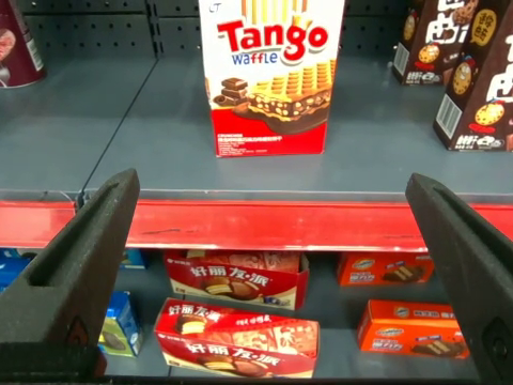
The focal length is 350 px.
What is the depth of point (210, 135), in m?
0.364
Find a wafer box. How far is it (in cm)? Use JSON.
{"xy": [274, 75], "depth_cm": 29.2}
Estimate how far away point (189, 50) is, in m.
0.505
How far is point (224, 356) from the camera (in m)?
0.532
